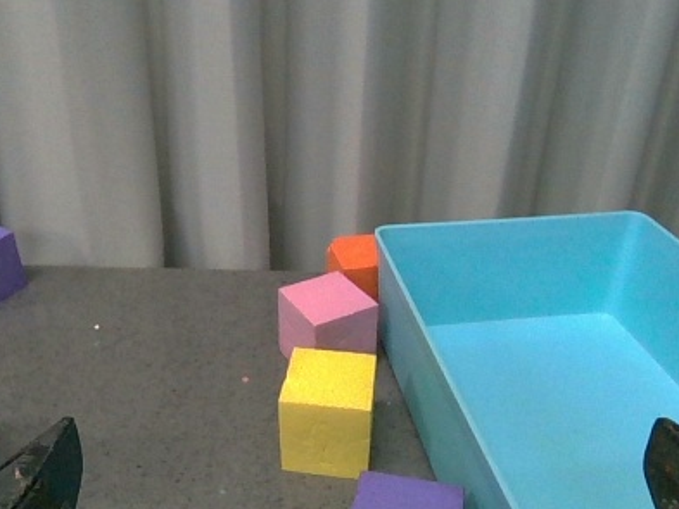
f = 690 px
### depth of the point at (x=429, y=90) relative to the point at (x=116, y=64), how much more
9.3 cm

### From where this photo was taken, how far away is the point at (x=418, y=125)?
72.7 cm

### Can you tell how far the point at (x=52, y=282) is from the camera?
67.8 cm

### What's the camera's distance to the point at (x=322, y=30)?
64.5 cm

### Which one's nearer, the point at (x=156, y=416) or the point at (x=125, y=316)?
the point at (x=156, y=416)

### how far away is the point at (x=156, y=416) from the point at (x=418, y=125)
40.3 cm

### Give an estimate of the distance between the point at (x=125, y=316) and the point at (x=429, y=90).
37.5 cm

